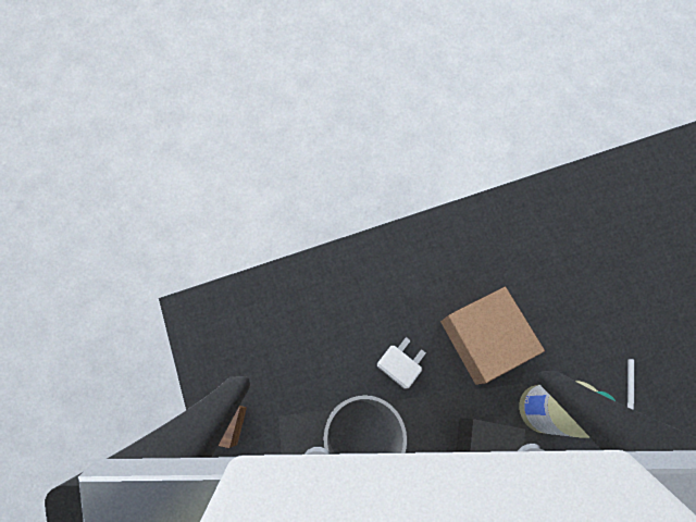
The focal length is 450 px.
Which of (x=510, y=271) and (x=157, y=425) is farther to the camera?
(x=157, y=425)

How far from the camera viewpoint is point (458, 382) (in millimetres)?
518

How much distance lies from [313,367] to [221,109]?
1075 millimetres

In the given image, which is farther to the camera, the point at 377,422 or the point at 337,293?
the point at 337,293

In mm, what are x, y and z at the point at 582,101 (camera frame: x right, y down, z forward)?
(729, -495, 1412)

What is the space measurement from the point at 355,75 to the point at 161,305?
1108 millimetres

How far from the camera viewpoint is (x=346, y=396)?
0.51 meters

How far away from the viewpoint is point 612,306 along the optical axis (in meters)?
0.55

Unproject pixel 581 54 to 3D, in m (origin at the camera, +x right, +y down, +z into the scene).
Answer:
(0.754, -0.666, 1.469)

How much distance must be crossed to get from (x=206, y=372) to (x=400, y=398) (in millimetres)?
221

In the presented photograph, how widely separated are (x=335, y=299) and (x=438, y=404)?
0.17 m

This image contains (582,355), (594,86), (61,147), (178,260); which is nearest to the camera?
(582,355)

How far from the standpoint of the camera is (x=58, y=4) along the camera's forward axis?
1.46 metres

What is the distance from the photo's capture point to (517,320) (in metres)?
0.50

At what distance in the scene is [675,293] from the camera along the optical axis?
0.56 m

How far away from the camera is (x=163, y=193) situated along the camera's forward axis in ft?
4.17

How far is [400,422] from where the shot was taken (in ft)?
1.29
